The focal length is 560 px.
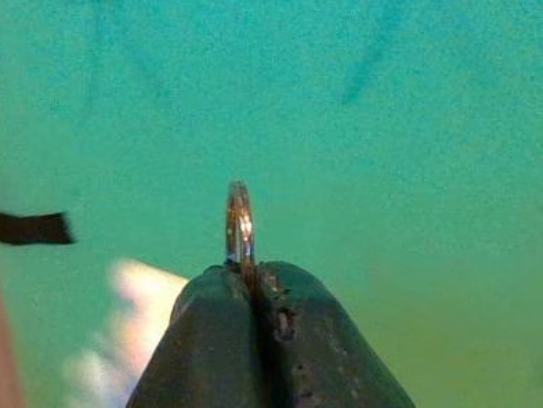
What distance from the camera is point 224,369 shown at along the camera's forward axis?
63mm

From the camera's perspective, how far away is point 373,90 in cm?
18.5

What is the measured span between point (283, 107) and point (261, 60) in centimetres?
1.8

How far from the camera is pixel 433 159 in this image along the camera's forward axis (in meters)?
0.184

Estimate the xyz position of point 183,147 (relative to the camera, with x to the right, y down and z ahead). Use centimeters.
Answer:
(-3.5, -2.2, 21.6)

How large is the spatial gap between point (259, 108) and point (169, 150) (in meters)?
0.042

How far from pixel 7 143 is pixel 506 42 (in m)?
0.208

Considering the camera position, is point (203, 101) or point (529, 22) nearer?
point (529, 22)

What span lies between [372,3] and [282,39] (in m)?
0.031

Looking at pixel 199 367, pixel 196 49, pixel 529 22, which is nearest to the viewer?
pixel 199 367

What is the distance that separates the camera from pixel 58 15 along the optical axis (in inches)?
8.66

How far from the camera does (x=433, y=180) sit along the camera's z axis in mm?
186

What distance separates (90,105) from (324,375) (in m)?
0.192

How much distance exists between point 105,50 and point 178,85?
3.5cm

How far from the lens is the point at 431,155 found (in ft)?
0.602

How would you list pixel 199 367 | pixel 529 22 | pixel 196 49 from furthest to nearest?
pixel 196 49 → pixel 529 22 → pixel 199 367

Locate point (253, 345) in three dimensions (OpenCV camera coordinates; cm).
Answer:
(-0.2, 1.8, 7.0)

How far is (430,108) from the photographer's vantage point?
18.0cm

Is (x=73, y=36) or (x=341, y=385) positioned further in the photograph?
(x=73, y=36)

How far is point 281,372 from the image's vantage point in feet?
0.219

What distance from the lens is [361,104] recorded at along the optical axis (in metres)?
0.187

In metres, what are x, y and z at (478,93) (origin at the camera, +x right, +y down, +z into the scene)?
(0.060, -0.032, 0.174)
